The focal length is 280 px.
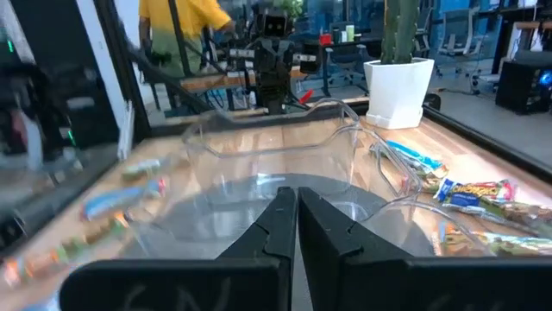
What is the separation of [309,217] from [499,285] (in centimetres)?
5.2

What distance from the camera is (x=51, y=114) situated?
732mm

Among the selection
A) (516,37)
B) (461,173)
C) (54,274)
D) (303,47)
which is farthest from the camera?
(516,37)

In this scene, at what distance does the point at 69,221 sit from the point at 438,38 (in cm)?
565.5

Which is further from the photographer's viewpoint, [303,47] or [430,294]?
[303,47]

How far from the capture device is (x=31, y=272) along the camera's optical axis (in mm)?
317

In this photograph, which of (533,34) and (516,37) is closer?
(533,34)

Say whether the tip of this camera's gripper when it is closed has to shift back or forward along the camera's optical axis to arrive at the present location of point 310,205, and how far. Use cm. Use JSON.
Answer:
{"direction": "back", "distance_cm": 2.2}

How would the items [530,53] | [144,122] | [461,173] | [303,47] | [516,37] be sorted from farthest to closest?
[516,37] > [530,53] > [144,122] > [303,47] > [461,173]

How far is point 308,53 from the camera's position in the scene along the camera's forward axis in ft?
1.844

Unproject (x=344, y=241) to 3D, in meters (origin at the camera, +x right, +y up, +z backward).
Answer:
(0.016, -0.021, -0.065)

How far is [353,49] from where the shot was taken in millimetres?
4302

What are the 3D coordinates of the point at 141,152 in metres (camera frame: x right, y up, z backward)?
(-0.321, 0.001, -0.675)

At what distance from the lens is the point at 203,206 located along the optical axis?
427 mm

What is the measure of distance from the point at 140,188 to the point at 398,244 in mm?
420

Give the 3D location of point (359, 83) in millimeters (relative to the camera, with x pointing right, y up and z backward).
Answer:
(1520, 1243, -5037)

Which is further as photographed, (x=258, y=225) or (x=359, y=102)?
(x=359, y=102)

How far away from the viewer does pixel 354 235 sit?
0.224ft

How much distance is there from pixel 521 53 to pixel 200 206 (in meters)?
3.931

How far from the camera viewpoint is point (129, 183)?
52.9 cm

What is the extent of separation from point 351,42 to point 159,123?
3861mm

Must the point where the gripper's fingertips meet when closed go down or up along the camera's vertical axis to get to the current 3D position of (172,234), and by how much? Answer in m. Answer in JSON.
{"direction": "down", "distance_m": 0.090}

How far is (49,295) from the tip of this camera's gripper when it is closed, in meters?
0.346

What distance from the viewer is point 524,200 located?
0.356 meters

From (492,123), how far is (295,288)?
3.274 meters

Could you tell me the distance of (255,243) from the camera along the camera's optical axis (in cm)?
6.4

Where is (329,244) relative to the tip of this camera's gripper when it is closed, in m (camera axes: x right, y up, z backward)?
(0.003, -0.003, 0.042)
